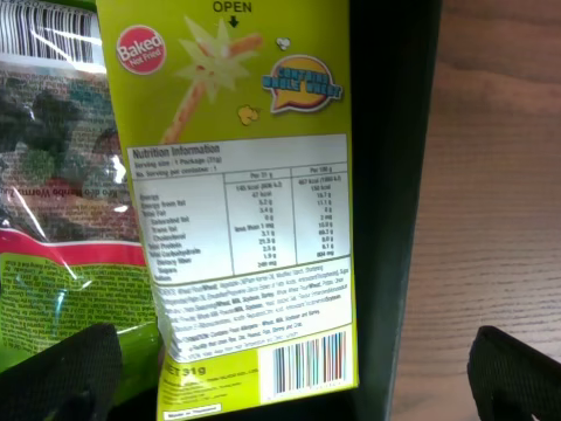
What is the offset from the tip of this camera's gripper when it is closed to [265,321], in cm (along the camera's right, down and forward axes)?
(-0.7, 0.6, 4.1)

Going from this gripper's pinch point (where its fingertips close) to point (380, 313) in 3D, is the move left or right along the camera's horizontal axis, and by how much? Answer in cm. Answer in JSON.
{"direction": "right", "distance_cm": 3.4}

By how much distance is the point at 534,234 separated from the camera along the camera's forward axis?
229 mm

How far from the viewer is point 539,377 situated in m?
0.068

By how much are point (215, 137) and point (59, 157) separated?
6.7cm

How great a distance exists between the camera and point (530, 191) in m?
0.221

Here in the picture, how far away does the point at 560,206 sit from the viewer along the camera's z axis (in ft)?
0.749

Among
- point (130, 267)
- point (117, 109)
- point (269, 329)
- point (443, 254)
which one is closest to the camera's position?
point (117, 109)

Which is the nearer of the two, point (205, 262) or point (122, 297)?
point (205, 262)

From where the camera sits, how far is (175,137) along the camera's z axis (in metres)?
0.119

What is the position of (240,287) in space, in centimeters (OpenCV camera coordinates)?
(-1.4, 2.6, 13.1)

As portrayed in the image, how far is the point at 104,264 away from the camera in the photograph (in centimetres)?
15.6

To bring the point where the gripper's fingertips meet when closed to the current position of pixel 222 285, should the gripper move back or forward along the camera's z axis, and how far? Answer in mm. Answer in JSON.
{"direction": "forward", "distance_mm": 35}

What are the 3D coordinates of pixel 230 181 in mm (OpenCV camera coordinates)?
(-16, -9, 124)

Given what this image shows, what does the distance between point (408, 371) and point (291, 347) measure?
5.05 inches

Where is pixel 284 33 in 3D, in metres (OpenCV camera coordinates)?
(0.001, -0.057, 0.121)

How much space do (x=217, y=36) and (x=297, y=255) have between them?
0.076 metres

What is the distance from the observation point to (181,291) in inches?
5.01

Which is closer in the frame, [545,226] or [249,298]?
[249,298]

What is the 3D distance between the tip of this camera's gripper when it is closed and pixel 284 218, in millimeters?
47

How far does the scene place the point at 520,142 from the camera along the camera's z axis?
212 mm

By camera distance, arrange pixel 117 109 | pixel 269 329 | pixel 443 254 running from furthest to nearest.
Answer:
1. pixel 443 254
2. pixel 269 329
3. pixel 117 109

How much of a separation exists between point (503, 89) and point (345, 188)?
0.437 ft

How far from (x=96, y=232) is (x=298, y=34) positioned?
10.8 centimetres

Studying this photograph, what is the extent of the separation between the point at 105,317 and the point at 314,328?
0.087m

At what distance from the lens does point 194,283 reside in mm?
127
